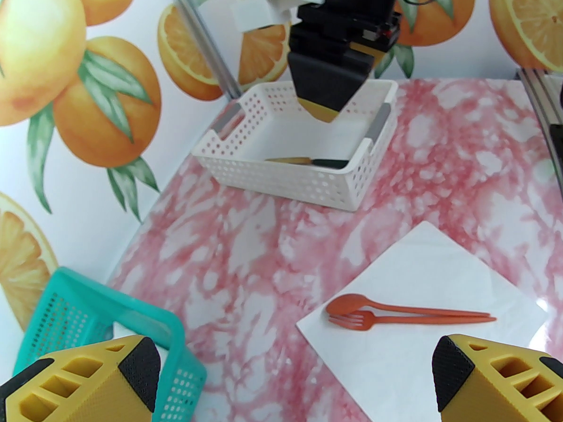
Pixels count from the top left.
Compared with panning left, does panning the camera right carry more or less chance of the napkin at (382, 366) blocking the middle of the view?
more
Would moving the gripper right in the camera's view bring it closer to the orange spoon at (347, 303)?
yes
